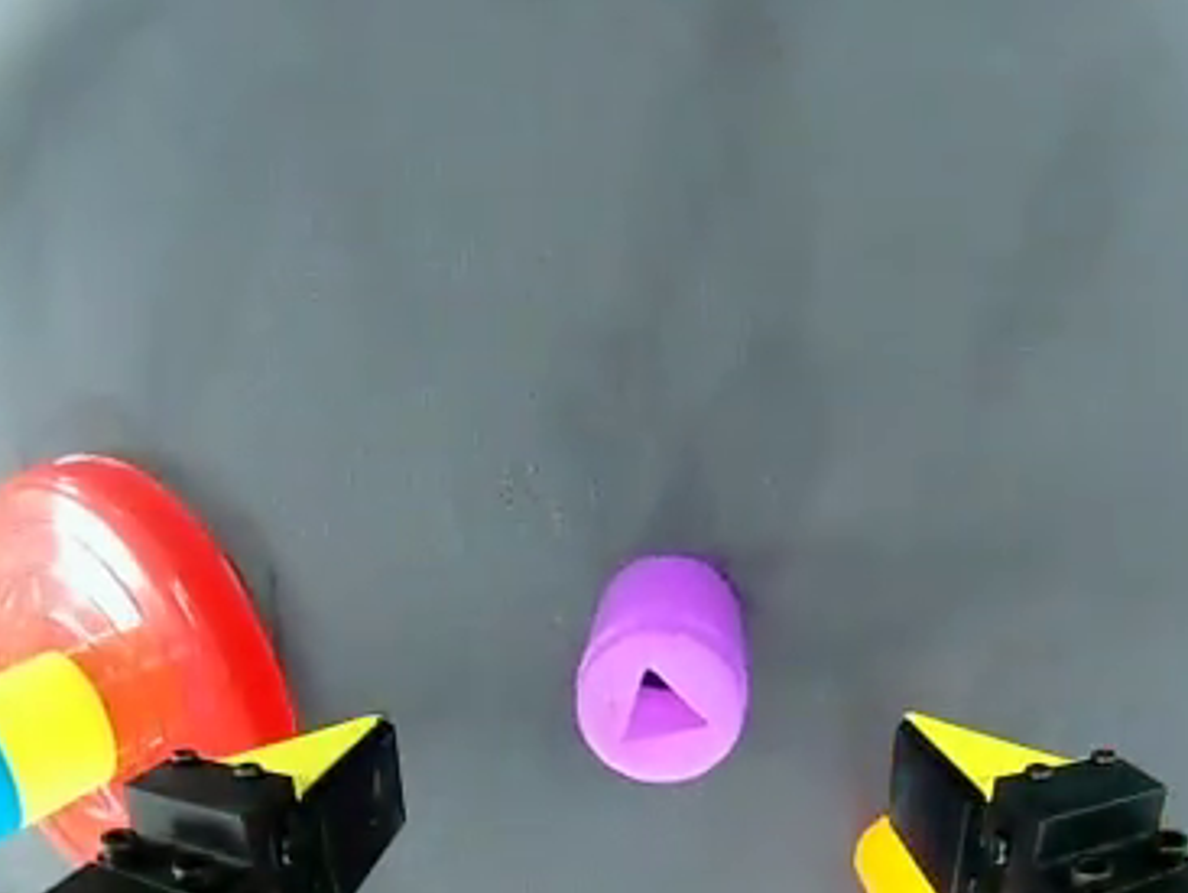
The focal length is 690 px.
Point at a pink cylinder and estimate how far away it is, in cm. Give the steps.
Position in the image: (667, 670)
Edges: (579, 668), (744, 668)
Span in the image = 744 - 579 = 165 px
Real span ~ 3.0 cm
Depth = focal length * real span / span in the image = 690 * 3.0 / 165 = 12.5 cm
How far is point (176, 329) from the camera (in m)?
0.168
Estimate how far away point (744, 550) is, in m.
0.165
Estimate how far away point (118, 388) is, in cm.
17.2
